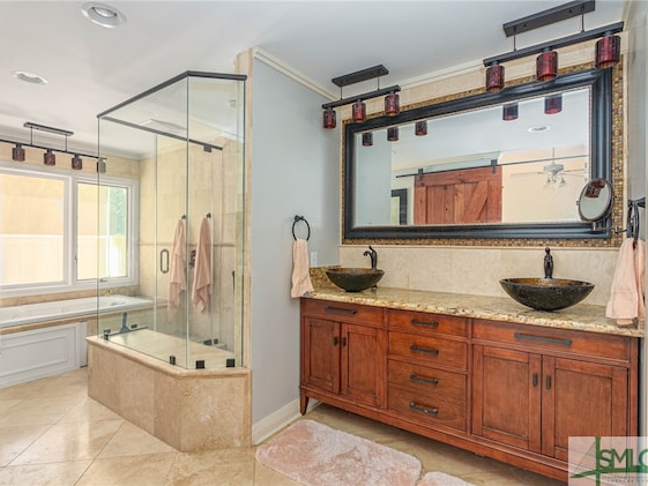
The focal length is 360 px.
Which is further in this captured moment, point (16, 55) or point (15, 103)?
point (15, 103)

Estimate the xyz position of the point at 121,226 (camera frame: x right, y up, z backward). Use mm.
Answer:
(-1803, 144, -3163)

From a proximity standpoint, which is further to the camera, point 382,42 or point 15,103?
point 15,103

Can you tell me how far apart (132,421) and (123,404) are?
0.53 feet

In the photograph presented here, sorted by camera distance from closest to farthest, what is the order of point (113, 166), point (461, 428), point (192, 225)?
point (461, 428), point (192, 225), point (113, 166)

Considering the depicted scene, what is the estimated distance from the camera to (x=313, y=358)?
262 cm

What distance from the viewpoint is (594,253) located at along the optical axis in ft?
7.10

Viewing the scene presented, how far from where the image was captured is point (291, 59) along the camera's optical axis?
8.00 ft

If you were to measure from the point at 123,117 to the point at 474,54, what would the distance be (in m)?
2.71

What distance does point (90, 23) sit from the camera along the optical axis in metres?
1.98

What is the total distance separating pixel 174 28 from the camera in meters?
2.05

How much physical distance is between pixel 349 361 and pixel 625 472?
145 centimetres

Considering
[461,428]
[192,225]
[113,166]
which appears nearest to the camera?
[461,428]

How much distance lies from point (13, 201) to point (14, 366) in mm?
1728

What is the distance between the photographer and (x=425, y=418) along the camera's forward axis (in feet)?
7.03

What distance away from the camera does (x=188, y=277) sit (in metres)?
2.60

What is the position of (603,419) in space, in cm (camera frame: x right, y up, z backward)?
(128, -81, -168)

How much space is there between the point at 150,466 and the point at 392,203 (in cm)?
241

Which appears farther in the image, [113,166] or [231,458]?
[113,166]

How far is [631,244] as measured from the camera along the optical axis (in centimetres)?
164

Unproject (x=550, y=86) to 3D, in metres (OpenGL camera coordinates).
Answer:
(1.42, 0.99, -2.29)

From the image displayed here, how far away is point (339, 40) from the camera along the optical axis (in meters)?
2.22

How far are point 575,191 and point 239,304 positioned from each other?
2.22m
